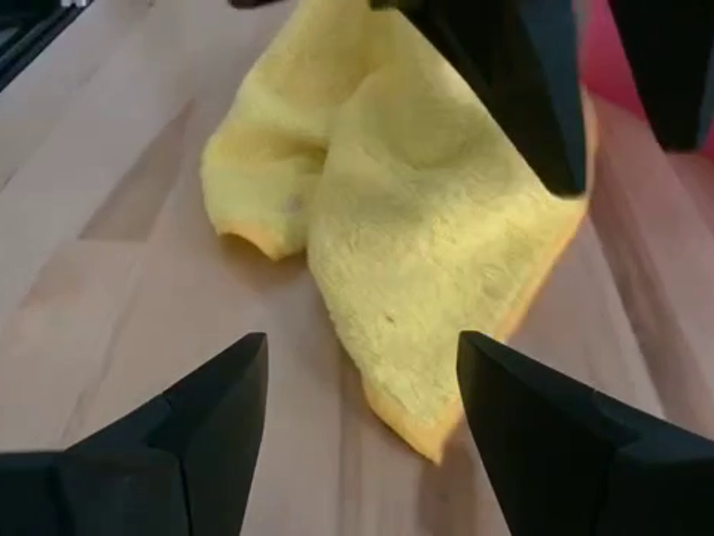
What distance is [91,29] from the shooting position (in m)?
0.31

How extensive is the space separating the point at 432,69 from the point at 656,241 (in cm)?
11.0

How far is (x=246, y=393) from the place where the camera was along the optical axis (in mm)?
83

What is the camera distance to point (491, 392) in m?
0.09

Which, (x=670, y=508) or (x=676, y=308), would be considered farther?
(x=676, y=308)

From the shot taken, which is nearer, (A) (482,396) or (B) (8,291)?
(A) (482,396)

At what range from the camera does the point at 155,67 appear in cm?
27.8

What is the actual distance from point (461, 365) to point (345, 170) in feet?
0.35

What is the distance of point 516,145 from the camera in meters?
0.14

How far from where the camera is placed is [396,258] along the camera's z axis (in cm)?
17.0

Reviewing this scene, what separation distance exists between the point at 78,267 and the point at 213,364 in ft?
0.42

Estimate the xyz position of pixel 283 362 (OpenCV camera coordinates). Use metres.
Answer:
(-0.024, 0.031, 0.156)

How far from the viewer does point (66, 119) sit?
243 mm

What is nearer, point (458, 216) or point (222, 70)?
point (458, 216)

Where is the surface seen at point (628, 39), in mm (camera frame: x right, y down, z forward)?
(75, -64, 140)

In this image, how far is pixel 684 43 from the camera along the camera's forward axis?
0.13 metres

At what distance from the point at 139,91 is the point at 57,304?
14.6 centimetres
